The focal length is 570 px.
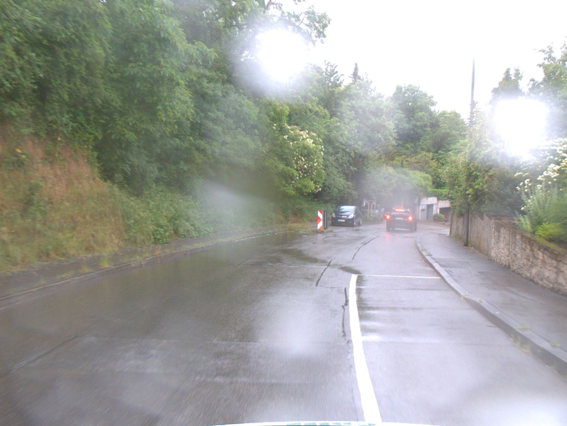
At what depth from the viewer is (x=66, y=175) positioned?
50.8ft

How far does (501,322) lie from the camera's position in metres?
7.61

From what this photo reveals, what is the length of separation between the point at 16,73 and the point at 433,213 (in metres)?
71.3

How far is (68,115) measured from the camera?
1563 cm

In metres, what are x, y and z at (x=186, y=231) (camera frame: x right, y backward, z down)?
(-3.60, -21.38, 0.64)

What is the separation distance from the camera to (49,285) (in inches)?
383

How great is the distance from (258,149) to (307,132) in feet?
23.3

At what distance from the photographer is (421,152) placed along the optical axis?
260 ft

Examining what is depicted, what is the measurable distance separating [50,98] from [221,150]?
1358 centimetres

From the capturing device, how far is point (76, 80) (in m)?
15.6

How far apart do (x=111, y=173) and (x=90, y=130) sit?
2.18m

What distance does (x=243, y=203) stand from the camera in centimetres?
2764

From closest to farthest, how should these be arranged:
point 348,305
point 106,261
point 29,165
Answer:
point 348,305, point 106,261, point 29,165

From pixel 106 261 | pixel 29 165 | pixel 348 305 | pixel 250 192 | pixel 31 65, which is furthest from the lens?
pixel 250 192

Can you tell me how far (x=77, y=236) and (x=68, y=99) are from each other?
11.9 feet

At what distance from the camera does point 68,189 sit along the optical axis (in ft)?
49.8

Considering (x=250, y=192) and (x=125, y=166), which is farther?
(x=250, y=192)

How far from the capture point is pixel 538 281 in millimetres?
11073

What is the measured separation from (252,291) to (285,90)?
3107 cm

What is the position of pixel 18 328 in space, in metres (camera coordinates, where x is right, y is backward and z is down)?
(-5.42, -11.92, 2.25)

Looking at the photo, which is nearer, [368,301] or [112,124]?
[368,301]

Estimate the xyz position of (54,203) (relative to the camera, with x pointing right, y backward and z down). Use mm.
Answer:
(-5587, -14177, -209)

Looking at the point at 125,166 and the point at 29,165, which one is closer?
the point at 29,165
